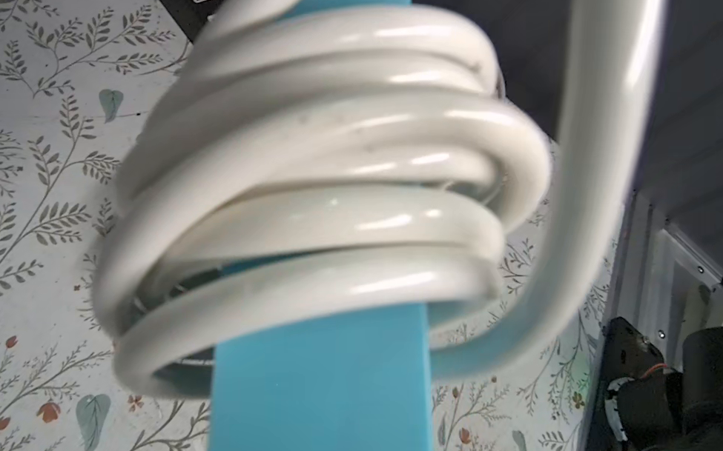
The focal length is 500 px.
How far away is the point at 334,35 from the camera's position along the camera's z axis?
6.8 centimetres

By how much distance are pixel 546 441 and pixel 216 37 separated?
48.7cm

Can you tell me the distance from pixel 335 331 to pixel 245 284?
0.046 ft

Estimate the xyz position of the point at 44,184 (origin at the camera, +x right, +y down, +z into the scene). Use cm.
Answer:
(-22.7, -2.7, 33.3)

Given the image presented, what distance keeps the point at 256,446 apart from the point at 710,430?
467mm

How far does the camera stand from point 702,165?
0.65 meters

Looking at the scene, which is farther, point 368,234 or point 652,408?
point 652,408

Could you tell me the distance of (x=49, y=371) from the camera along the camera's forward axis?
295 millimetres

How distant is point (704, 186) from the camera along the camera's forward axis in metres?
0.67

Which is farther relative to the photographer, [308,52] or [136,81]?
[136,81]

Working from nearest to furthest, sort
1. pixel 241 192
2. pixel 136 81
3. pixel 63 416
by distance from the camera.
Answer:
pixel 241 192 < pixel 63 416 < pixel 136 81

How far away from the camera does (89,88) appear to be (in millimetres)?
378

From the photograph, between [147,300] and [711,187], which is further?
[711,187]

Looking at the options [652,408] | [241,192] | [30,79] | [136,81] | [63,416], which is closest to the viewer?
[241,192]

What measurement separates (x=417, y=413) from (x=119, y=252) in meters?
0.04

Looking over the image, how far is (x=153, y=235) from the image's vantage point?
0.207 ft

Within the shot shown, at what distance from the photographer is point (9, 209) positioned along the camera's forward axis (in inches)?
12.43

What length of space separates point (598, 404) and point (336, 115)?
53.5 cm

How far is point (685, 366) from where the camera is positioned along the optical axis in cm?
44.6

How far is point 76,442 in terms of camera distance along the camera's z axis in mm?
289

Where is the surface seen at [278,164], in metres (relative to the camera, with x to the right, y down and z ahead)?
(-0.011, -0.007, 0.063)

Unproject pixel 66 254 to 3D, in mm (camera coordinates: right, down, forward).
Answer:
(-204, 19, 324)

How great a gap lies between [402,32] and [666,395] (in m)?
0.50
